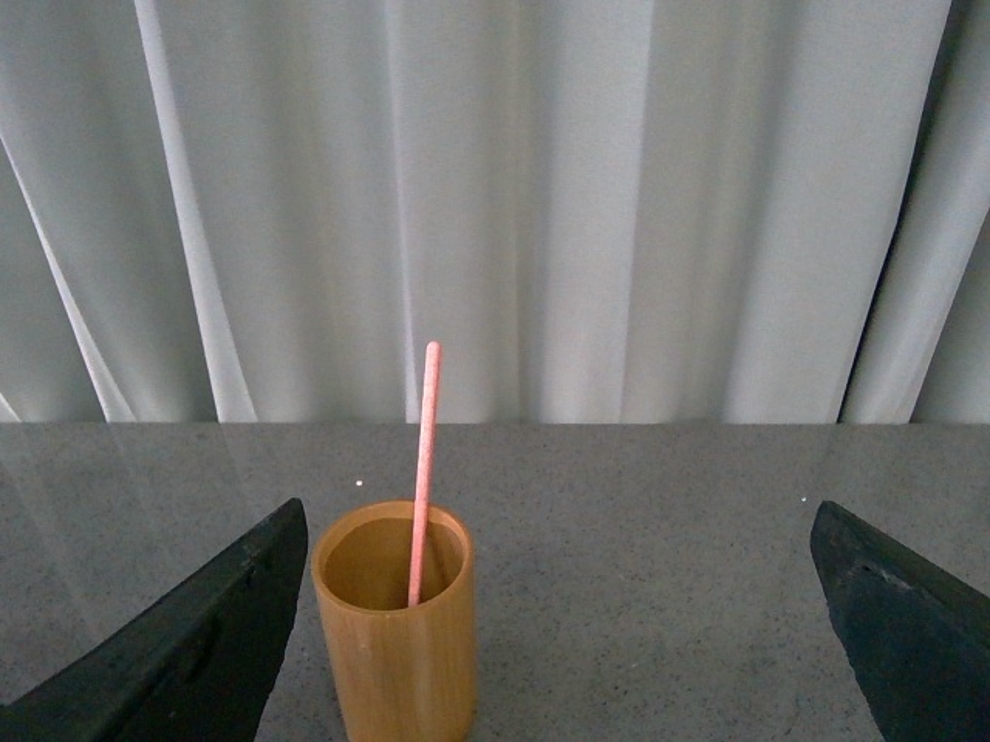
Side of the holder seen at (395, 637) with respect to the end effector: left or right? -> left
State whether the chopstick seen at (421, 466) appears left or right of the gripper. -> left
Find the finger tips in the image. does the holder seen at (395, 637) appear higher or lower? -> lower
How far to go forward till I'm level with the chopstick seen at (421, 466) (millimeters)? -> 179 millimeters
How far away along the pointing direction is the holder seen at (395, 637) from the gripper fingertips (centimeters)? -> 10.8 centimeters
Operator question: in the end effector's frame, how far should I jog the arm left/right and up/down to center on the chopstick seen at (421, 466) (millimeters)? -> left by 47 millimeters / down by 130 millimeters
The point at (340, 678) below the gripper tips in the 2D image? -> yes
